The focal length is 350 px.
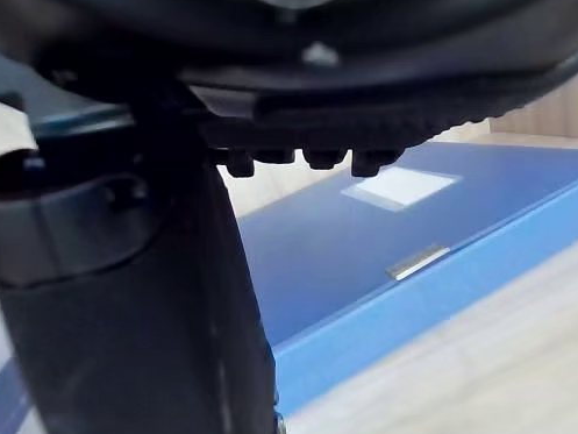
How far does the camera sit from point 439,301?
19.3 cm

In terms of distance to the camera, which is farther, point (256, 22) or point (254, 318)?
point (254, 318)

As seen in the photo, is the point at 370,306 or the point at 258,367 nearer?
the point at 258,367

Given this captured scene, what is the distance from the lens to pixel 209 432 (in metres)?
0.056

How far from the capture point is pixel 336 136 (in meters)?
0.067

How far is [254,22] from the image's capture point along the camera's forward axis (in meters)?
0.046

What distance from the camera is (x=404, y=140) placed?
0.068 metres

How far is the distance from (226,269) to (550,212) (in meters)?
0.223

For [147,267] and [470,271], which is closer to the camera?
[147,267]

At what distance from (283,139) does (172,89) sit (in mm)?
23

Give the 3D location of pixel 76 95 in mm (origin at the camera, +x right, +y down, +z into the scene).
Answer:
(-31, -18, 50)

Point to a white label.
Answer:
(399, 189)

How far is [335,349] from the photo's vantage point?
177 millimetres

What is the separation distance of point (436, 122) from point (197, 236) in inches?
1.74

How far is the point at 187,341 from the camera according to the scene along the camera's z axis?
0.053 m

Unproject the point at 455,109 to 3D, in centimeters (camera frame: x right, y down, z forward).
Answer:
(2.6, -1.7, 5.7)

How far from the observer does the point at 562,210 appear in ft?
0.709
